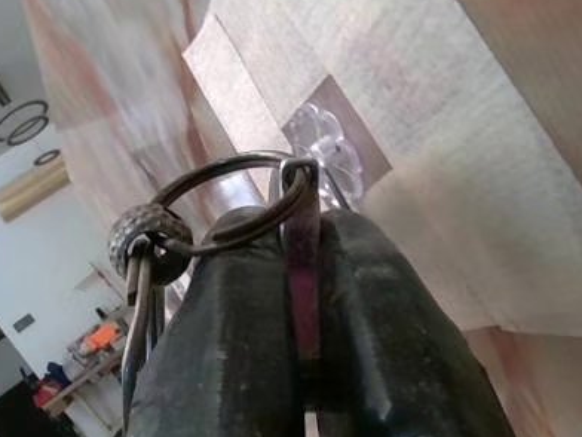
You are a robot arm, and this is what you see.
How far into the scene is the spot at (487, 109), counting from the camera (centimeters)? 7.7
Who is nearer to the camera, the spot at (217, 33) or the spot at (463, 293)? spot at (463, 293)
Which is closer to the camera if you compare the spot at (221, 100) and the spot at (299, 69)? spot at (299, 69)
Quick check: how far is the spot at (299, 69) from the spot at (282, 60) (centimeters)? 0.6
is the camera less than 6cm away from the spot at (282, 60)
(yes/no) No.
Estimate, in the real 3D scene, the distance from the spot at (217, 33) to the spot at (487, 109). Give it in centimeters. 8.0
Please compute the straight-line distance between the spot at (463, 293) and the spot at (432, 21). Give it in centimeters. 4.5
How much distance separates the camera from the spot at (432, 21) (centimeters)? 7.9
